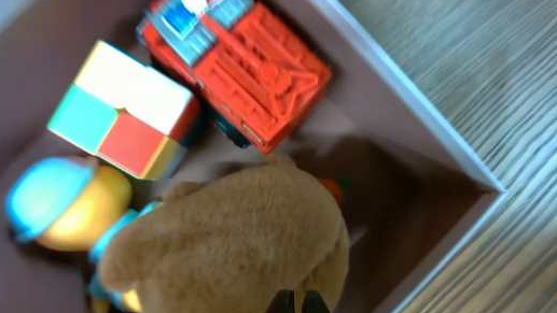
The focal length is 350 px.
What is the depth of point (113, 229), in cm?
18.8
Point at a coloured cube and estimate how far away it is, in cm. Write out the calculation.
Location: (126, 113)
Edge pixels: (104, 158), (155, 70)
Apparent size = √((155 − 104)² + (158 − 70)²) = 102 px
Real size ≈ 4.8 cm
Distance from the camera = focal length × real size / apparent size = 350 × 4.8 / 102 = 16.5 cm
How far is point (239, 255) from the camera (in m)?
0.130
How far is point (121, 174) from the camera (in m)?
0.200
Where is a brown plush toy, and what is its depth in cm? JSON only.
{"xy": [241, 238], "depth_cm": 13.2}
